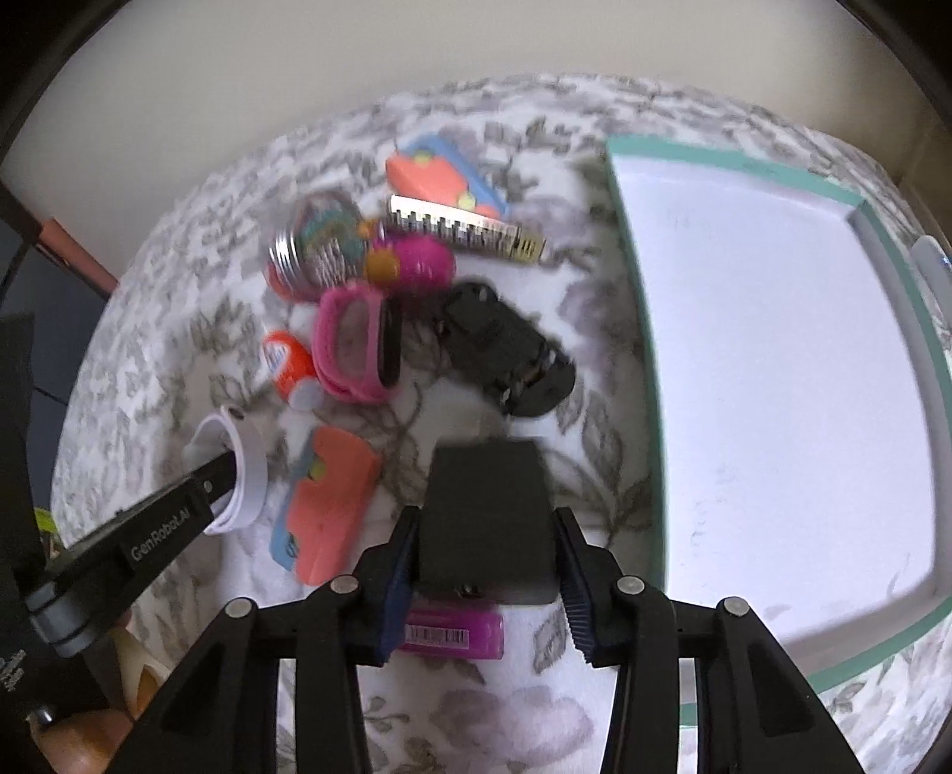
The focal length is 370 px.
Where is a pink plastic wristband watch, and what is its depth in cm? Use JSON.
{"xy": [354, 346], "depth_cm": 19.1}
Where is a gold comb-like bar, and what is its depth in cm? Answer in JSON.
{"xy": [464, 230], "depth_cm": 16.1}
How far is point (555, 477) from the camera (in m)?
0.147
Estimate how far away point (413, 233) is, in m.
0.160
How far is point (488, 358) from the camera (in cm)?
14.3
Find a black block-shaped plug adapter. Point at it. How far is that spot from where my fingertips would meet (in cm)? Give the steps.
Where the fingertips would meet: pixel (485, 520), depth ≈ 12.9 cm
Black block-shaped plug adapter: pixel (485, 518), depth ≈ 10.2 cm
Ahead = object depth - fingertip depth = 10.2 - 12.9 = -2.7 cm
Right of the fingertips ≈ 0.0 cm
Down from the fingertips ≈ -0.8 cm
Total distance = √(ahead² + right² + down²) = √((-2.7)² + 0.0² + (-0.8)²) = 2.8 cm
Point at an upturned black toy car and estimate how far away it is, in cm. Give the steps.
Position in the image: (506, 358)
Opposite edges: (467, 382), (522, 316)
Span in the image = √((522 - 467)² + (382 - 316)²) = 86 px
True span ≈ 3.5 cm
Distance = focal length × true span / span in the image = 370 × 3.5 / 86 = 15.1 cm
